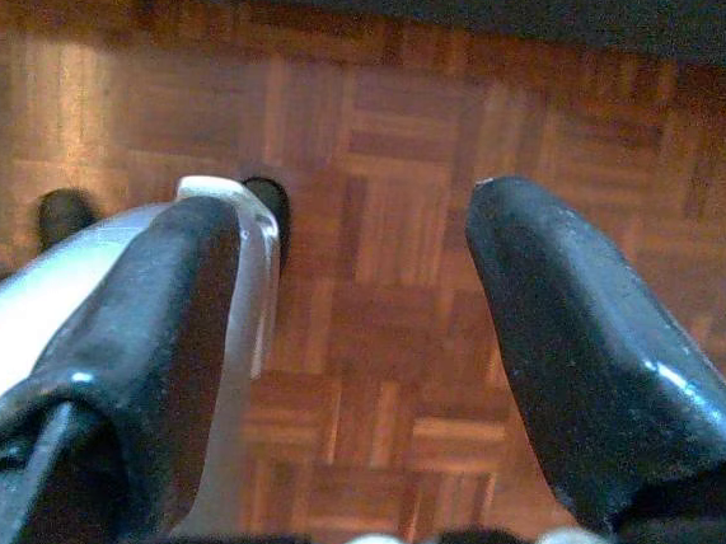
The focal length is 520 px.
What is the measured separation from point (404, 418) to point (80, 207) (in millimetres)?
507

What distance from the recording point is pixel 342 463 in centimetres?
72.5

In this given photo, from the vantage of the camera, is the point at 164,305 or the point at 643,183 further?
the point at 643,183

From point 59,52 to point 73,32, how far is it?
28 millimetres

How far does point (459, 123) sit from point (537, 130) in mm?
104

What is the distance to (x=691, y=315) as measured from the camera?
0.743 m

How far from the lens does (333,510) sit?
740mm

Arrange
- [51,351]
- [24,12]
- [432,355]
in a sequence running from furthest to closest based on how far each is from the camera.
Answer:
[432,355], [24,12], [51,351]

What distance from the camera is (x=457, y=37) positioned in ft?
2.013

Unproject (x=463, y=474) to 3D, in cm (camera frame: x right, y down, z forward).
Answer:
(15.0, 30.3, 75.7)

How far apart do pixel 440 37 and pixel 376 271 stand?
30.4cm

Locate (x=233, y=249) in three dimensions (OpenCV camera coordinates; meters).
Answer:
(-0.024, -0.004, 0.092)

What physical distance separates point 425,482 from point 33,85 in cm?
73.4

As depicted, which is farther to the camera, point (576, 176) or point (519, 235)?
point (576, 176)

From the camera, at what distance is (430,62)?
2.026 feet

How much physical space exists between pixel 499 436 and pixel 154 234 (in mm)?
758

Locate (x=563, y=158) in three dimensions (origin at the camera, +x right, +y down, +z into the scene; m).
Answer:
(0.265, -0.151, 0.662)

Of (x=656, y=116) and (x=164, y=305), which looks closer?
(x=164, y=305)

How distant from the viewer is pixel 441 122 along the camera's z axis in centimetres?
63.6

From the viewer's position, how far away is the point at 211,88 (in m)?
0.588

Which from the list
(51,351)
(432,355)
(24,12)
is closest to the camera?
(51,351)

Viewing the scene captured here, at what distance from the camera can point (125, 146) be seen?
23.23 inches

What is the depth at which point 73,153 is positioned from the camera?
1.916ft
